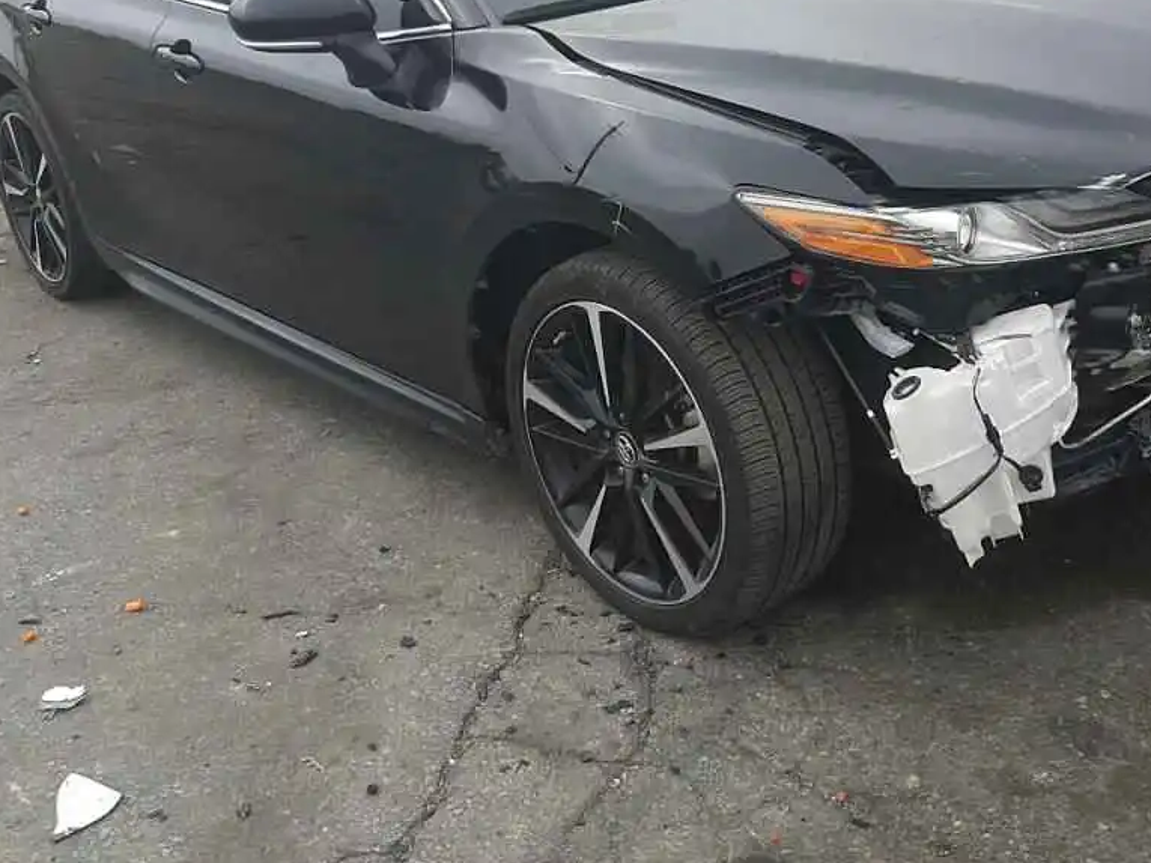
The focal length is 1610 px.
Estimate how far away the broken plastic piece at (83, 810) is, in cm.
289.5
